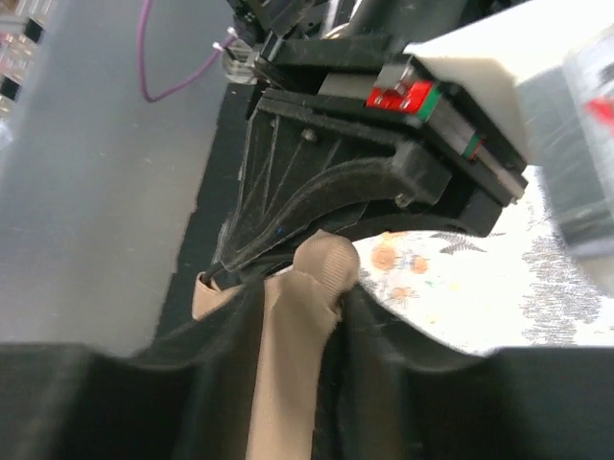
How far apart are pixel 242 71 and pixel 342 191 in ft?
1.499

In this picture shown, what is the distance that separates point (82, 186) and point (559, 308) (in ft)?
2.027

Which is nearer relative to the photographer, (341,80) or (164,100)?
(341,80)

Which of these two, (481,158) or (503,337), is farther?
(503,337)

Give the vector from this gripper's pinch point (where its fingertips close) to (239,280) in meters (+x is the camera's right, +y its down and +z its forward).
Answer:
(-0.033, 0.004, 0.039)

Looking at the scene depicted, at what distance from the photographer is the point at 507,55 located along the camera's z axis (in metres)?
0.077

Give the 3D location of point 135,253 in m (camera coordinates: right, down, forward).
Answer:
(-0.227, 0.026, 0.498)

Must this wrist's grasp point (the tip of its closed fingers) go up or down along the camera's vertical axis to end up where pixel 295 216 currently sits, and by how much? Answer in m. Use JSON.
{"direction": "up", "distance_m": 0.026}

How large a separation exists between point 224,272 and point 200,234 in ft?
0.996

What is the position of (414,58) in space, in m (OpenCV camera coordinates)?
(0.027, -0.044, 0.093)

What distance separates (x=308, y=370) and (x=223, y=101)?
468 mm

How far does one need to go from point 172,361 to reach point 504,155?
0.357 ft

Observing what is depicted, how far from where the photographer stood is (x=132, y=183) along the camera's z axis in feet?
1.714

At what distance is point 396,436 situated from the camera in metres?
0.065

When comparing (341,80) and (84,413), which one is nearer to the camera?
(84,413)

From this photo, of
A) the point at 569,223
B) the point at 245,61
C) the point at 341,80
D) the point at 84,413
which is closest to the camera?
the point at 84,413

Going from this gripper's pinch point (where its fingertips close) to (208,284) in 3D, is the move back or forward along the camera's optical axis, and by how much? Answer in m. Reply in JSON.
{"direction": "forward", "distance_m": 0.056}

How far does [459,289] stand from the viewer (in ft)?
1.289

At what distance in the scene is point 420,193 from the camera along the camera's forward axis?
0.103m

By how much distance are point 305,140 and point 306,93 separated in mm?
19

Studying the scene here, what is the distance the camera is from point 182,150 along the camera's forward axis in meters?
0.514

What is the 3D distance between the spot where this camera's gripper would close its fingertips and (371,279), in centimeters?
27.9

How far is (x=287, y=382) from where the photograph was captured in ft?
0.394

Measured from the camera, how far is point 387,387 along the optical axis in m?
0.068

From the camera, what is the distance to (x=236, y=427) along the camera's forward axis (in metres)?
0.090

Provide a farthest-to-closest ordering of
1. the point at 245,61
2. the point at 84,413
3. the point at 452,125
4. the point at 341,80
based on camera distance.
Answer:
the point at 245,61
the point at 341,80
the point at 452,125
the point at 84,413

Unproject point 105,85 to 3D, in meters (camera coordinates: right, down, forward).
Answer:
(-0.311, -0.229, 0.574)
